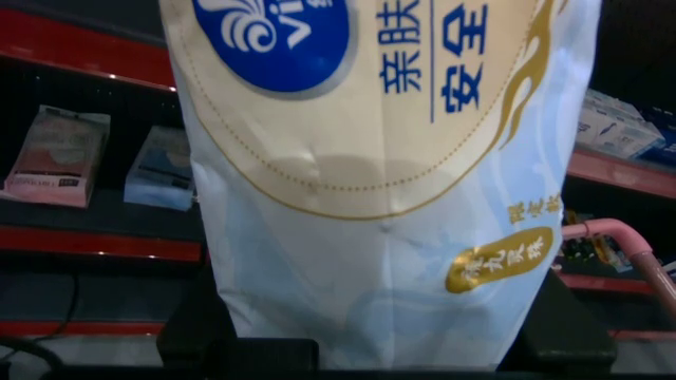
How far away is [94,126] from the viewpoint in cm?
68.5

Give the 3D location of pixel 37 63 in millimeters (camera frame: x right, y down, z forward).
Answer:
(-272, -116, 320)

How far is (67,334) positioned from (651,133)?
50.71 inches

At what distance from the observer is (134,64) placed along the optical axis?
33.8 cm

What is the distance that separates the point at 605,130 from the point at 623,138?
0.154 feet

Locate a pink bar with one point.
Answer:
(625, 242)

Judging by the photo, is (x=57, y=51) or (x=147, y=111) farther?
(x=147, y=111)

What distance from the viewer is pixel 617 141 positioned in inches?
21.62

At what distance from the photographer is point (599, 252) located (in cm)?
102.8

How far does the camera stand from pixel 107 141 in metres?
0.690

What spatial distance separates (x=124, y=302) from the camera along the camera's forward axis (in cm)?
90.8

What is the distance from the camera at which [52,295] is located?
86.0 cm

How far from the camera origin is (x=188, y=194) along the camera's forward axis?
0.667 metres

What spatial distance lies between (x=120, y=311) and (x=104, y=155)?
17.57 inches

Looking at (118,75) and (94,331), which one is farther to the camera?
(94,331)

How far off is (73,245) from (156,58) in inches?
18.19

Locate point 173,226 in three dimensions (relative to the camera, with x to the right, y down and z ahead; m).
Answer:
(-0.309, 0.067, 0.667)

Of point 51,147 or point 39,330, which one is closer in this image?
point 51,147
